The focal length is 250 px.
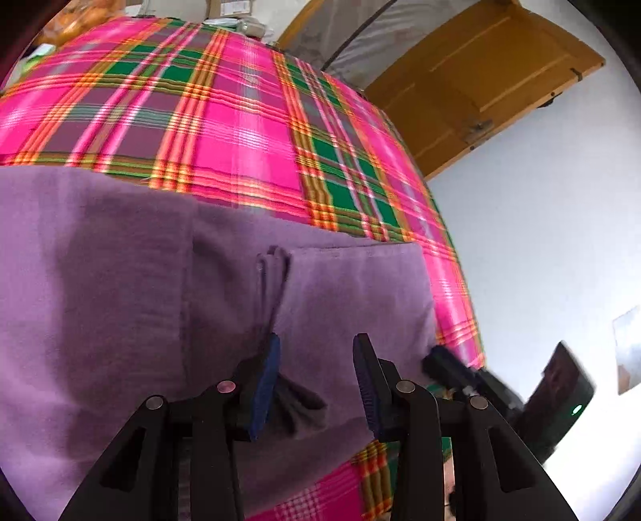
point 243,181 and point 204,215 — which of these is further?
point 243,181

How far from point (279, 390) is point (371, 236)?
0.606 ft

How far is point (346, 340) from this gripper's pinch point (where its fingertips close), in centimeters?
2.5

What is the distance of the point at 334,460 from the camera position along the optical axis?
12.1 cm

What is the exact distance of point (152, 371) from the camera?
76 millimetres

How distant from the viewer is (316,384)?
125 millimetres

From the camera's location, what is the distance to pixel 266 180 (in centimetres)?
19.2

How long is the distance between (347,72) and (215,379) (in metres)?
1.98

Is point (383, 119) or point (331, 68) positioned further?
point (331, 68)

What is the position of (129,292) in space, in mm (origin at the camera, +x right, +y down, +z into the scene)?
(-75, 7, 76)

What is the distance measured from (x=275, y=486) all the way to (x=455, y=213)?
1.43m

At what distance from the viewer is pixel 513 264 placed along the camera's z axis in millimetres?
934

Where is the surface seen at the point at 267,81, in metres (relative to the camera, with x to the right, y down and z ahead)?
(-0.075, -0.282, 0.271)

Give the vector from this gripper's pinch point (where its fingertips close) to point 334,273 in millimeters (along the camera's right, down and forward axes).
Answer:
(10, -36, 25)

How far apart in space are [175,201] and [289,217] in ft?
0.36

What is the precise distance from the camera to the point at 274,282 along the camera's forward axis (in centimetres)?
13.2

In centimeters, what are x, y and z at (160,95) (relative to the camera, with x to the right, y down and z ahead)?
(-15.3, -17.3, 15.3)

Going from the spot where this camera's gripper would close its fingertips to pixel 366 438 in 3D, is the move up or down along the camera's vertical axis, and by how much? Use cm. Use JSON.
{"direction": "down", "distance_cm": 7.3}

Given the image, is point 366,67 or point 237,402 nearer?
point 237,402

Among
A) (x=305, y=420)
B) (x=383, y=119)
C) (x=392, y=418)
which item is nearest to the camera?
(x=392, y=418)

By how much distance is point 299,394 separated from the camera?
4.55 inches

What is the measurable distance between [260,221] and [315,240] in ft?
0.14

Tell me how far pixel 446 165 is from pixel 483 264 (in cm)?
53.1

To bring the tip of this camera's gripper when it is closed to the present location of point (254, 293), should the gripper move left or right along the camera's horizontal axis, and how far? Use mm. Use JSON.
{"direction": "left", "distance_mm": 34}

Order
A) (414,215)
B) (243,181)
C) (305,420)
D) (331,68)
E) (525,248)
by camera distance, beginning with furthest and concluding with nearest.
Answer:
(331,68)
(525,248)
(414,215)
(243,181)
(305,420)

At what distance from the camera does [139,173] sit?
0.12 meters

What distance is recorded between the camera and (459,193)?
3.851 ft
